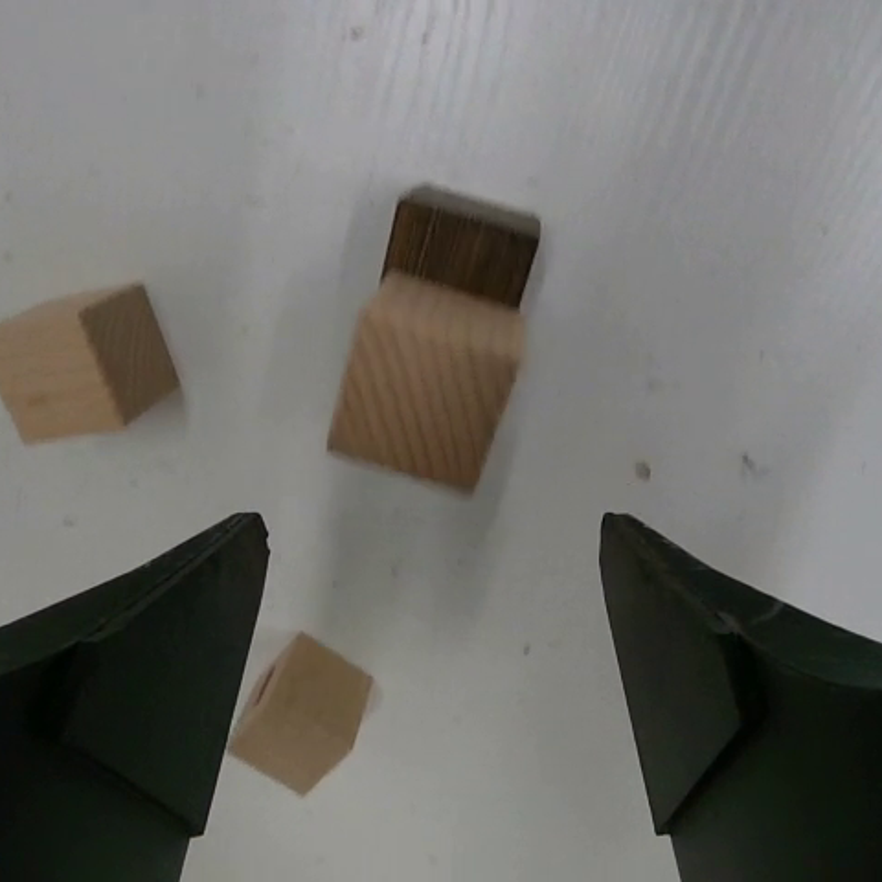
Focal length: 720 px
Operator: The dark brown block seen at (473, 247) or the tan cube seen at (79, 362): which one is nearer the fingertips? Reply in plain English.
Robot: The dark brown block is nearer.
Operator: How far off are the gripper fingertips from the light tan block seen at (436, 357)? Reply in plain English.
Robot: Close to 4.2 cm.
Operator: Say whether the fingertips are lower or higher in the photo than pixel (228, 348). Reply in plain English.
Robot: The fingertips are lower in the photo.
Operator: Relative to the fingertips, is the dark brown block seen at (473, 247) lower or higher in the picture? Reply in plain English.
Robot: The dark brown block seen at (473, 247) is higher in the picture.
